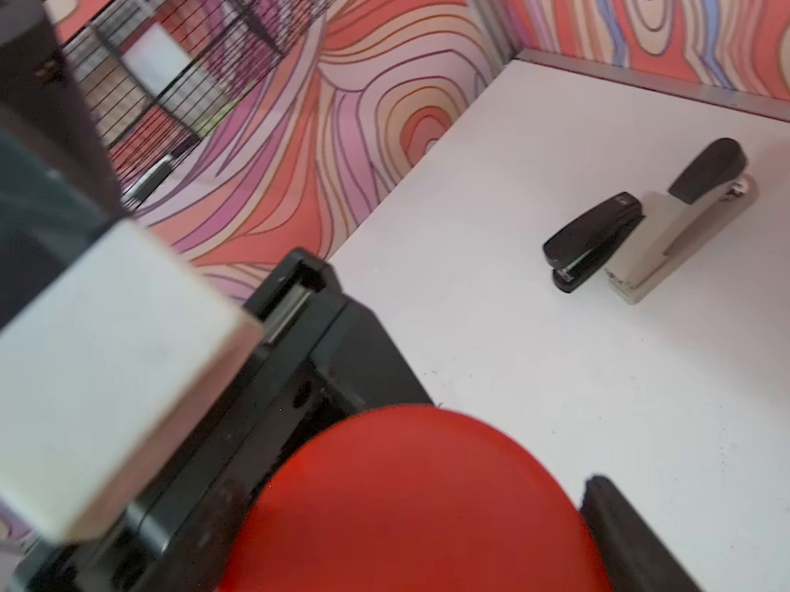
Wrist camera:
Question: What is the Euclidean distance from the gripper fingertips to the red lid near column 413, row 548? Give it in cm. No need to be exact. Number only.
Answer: 2

